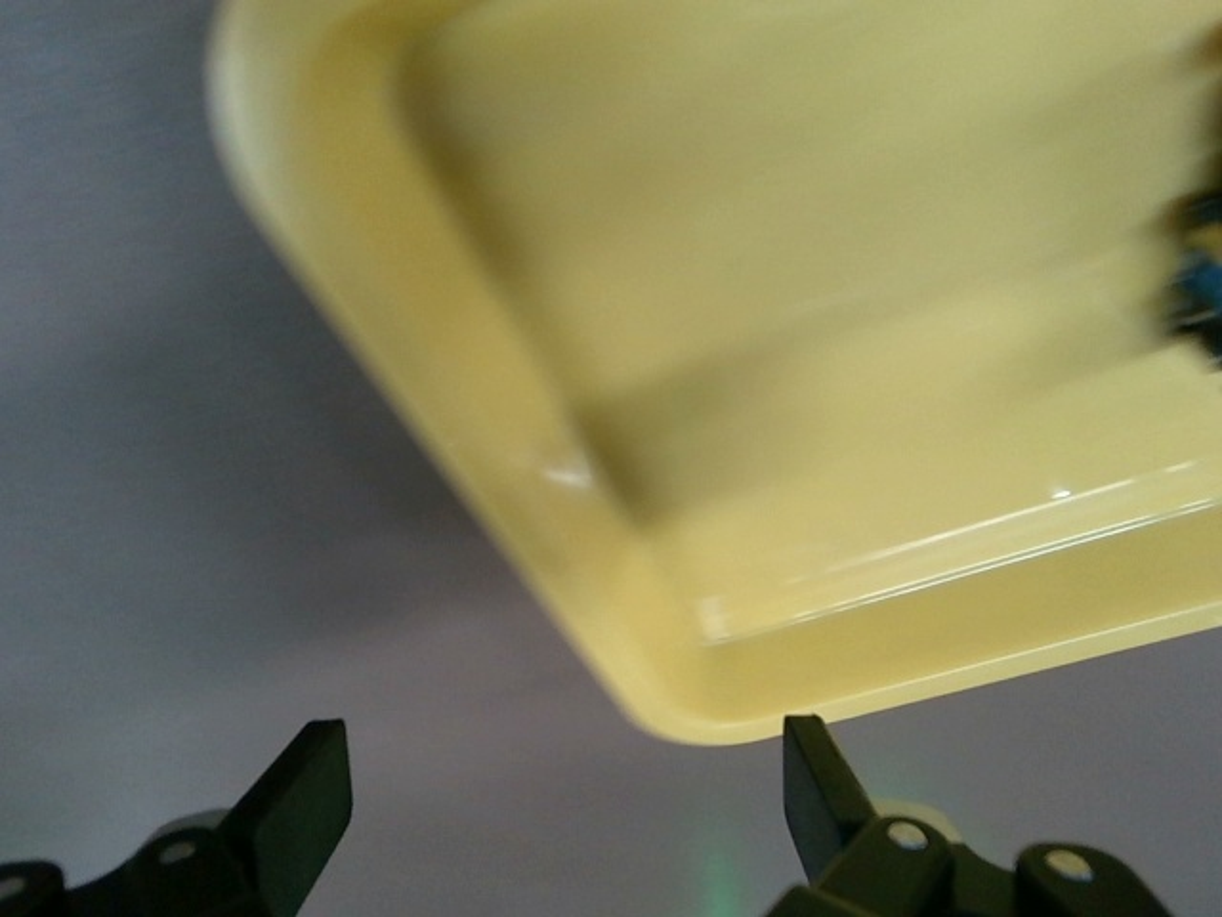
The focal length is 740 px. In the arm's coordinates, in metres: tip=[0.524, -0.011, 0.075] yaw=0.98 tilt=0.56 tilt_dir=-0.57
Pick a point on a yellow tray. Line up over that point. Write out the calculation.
Yellow tray: at (757, 300)
Spot straight below the gripper: (571, 537)
Offset right in the image ≈ 0.050 m
Offset up in the image ≈ 0.062 m
Image right, in the arm's axes = (cos(yaw), sin(yaw)) = (cos(0.98), sin(0.98)) = (0.557, 0.830)
Image up, in the arm's axes = (-sin(yaw), cos(yaw)) = (-0.830, 0.557)
Move = offset right · image right + offset up · image up = 0.050 · (0.557, 0.830) + 0.062 · (-0.830, 0.557) = (-0.024, 0.076) m
Goal = tip + move = (0.524, -0.011) + (-0.024, 0.076) = (0.500, 0.065) m
Length of the move = √((-0.024)² + 0.076²) = 0.080 m
Already lined up (within 0.02 m)? 0.080 ≥ 0.02, so no
